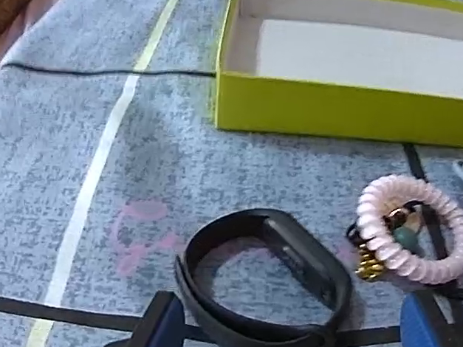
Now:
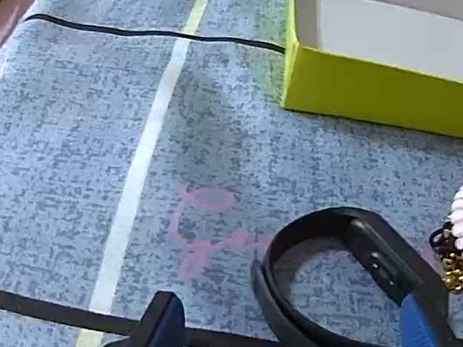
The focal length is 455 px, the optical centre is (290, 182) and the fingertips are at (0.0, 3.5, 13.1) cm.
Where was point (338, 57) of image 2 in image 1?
[264, 79]
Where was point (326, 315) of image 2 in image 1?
[242, 303]
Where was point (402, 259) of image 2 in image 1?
[307, 251]
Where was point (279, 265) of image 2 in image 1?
[203, 262]
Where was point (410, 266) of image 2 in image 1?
[314, 256]
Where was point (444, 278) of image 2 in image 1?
[353, 267]
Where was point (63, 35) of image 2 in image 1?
[31, 80]
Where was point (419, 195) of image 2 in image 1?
[340, 195]
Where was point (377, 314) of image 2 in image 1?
[290, 302]
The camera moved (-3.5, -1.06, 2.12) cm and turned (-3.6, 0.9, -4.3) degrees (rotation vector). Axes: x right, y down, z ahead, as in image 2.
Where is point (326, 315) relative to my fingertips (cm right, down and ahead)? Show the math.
In image 1: (242, 303)
Lens distortion: small
With the camera's turn undone = (242, 303) rotated by (3.6, -0.9, 4.3) degrees = (228, 269)
Shift in x = 228 - 326 = -98 px
Pixels from centre = 228 - 290 = -62 px
Depth = (focal length * move right - pixels from centre * move ahead) / shift = (455 * (-3.5) - (-62) * 2.12) / (-98) = (-1592.5 - (-131.44)) / (-98) = -1461.06 / (-98) = 14.9 cm
Right of the camera = (x - centre x) * depth / focal length = (326 - 290) * 14.9 / 455 = 1.2 cm
Down from the camera = (y - centre y) * depth / focal length = (315 - 182) * 14.9 / 455 = 4.4 cm
From the fingertips = (right, down, depth) - fingertips = (1.2, 4.4, 14.9) - (0.0, 3.5, 13.1) = (1.2, 0.9, 1.8) cm
Would the fingertips close on that exact spot? maybe
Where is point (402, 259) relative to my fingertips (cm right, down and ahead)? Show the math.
In image 1: (307, 251)
Lens distortion: small
With the camera's turn undone = (307, 251) rotated by (3.6, -0.9, 4.3) degrees = (296, 223)
Shift in x = 296 - 402 = -106 px
Pixels from centre = 296 - 290 = 6 px
Depth = (focal length * move right - pixels from centre * move ahead) / shift = (455 * (-3.5) - 6 * 2.12) / (-106) = (-1592.5 - 12.72) / (-106) = -1605.22 / (-106) = 15.1 cm
Right of the camera = (x - centre x) * depth / focal length = (402 - 290) * 15.1 / 455 = 3.7 cm
Down from the camera = (y - centre y) * depth / focal length = (259 - 182) * 15.1 / 455 = 2.6 cm
From the fingertips = (right, down, depth) - fingertips = (3.7, 2.6, 15.1) - (0.0, 3.5, 13.1) = (3.7, -0.9, 2.0) cm
Would the fingertips close on that exact spot? no
